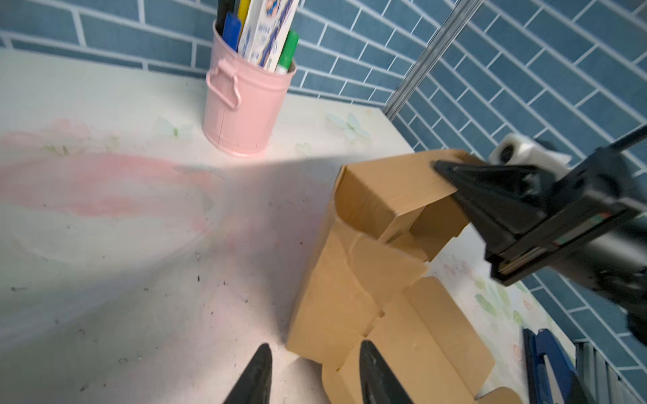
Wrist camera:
Only counting the approach direction, the box at [394, 215] is forward of the fingertip plane by 0.06 metres.
Only counting the approach direction, the pink bucket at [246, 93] is forward of the fingertip plane by 0.23 metres.
The vertical component of the box at [394, 215]'s offset from the gripper axis, in the wrist image, is 0.03 metres up.
Relative to where the gripper currently aims, the pink bucket lies 0.07 metres to the left and 0.09 metres up.
To reach the box at [394, 215], the hand has to go right.
